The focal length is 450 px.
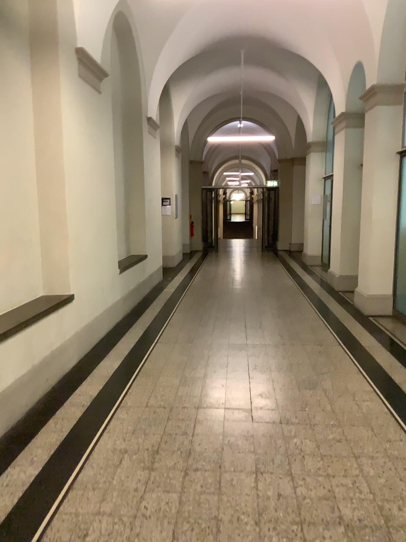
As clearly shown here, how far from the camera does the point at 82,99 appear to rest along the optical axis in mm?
4543

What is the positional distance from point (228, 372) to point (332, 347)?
1.30m

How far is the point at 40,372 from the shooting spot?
362cm

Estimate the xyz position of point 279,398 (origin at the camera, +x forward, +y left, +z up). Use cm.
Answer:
(352, -60, -104)

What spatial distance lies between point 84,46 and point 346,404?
418 cm

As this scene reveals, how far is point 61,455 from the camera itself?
8.96ft

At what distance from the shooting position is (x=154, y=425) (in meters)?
3.09

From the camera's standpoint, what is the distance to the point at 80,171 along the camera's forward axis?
4492mm

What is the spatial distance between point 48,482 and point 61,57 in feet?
11.7

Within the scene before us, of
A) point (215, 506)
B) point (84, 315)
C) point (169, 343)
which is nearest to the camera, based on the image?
point (215, 506)

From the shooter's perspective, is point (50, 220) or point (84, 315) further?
point (84, 315)

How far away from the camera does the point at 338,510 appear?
2.23m

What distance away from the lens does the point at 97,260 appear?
194 inches

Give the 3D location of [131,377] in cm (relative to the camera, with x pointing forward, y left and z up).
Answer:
(397, 63, -98)

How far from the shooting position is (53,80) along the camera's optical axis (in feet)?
13.5

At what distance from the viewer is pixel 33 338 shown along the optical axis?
346 centimetres

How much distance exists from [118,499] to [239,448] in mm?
814

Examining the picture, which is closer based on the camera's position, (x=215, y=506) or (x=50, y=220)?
(x=215, y=506)

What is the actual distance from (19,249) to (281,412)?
247 centimetres

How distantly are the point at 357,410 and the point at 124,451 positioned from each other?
1704 millimetres

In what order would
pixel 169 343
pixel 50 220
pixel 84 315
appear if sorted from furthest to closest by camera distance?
pixel 169 343 → pixel 84 315 → pixel 50 220

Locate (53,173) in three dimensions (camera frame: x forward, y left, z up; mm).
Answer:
(4156, 1378, 843)
